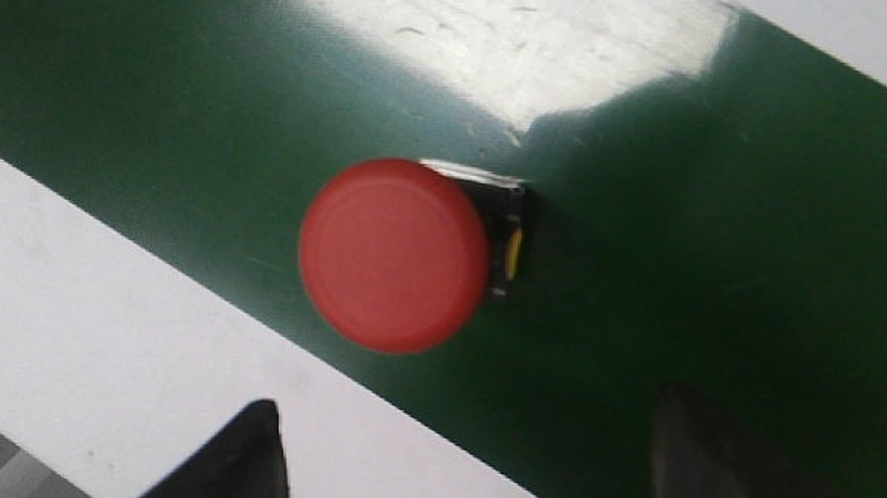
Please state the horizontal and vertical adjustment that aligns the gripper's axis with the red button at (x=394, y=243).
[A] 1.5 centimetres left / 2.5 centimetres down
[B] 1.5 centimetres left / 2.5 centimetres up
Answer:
B
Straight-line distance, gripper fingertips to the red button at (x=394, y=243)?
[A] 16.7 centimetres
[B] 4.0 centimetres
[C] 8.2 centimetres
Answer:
B
